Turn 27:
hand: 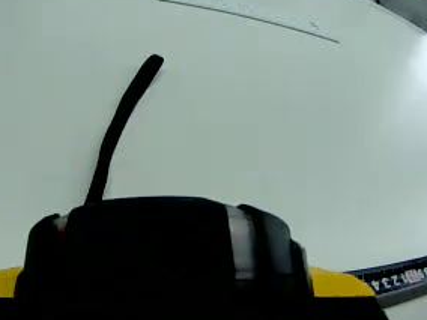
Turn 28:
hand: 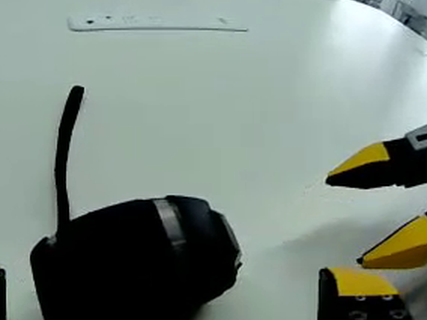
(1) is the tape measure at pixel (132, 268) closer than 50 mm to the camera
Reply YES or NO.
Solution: NO.
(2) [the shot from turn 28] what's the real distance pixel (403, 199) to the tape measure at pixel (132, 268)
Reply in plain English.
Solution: approx 307 mm
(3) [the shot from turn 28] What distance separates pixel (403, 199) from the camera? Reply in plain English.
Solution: Around 298 mm.
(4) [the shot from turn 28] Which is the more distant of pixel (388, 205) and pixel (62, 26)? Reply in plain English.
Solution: I think pixel (62, 26).
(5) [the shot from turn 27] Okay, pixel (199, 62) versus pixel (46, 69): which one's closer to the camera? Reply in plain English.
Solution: Pixel (46, 69).
